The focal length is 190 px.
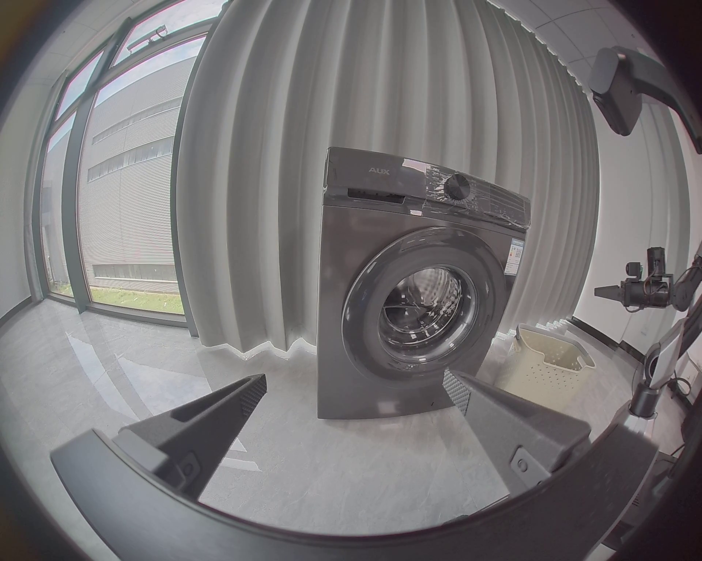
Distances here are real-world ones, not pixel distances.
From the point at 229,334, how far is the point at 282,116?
101.9 centimetres

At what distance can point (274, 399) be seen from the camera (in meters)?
0.664

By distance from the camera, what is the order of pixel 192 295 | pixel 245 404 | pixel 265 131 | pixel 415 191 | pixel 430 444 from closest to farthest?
pixel 245 404 < pixel 415 191 < pixel 430 444 < pixel 265 131 < pixel 192 295

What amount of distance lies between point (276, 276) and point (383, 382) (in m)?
0.588

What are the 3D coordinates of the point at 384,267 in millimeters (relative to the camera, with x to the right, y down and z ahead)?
(79, -27, 424)

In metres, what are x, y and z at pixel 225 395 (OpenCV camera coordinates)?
(-0.055, 0.052, 0.067)

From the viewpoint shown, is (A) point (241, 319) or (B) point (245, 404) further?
(A) point (241, 319)

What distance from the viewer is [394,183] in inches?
14.04

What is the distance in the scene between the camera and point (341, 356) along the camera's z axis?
49.3 centimetres

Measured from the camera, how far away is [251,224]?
0.730 meters

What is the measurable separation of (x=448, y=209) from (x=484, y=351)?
510 millimetres

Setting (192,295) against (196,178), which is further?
(192,295)

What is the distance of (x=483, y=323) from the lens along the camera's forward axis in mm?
513

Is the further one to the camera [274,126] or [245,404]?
[274,126]

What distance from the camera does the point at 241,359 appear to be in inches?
33.18

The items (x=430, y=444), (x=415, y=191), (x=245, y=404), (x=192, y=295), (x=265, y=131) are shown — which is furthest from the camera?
(x=192, y=295)

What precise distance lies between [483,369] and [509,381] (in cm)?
31.1

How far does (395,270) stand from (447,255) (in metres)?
0.137

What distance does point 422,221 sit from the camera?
1.291 ft

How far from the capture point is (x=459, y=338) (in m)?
0.527

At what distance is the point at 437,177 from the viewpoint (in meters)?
0.363

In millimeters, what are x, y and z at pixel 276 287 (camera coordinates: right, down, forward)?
(-320, 33, 803)

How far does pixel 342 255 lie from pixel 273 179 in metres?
0.504
